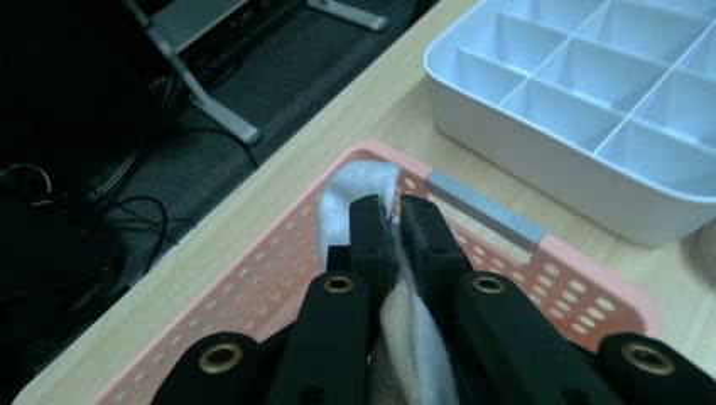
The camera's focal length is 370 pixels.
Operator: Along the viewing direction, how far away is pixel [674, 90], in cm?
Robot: approximately 27.8 centimetres
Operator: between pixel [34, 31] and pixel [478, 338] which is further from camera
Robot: pixel [34, 31]
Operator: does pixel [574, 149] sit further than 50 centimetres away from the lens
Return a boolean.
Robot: false
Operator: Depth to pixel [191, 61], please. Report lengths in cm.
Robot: approximately 176.6 centimetres
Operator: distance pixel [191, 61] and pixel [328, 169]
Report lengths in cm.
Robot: approximately 181.4 centimetres
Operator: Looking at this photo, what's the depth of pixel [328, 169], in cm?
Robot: approximately 26.9 centimetres
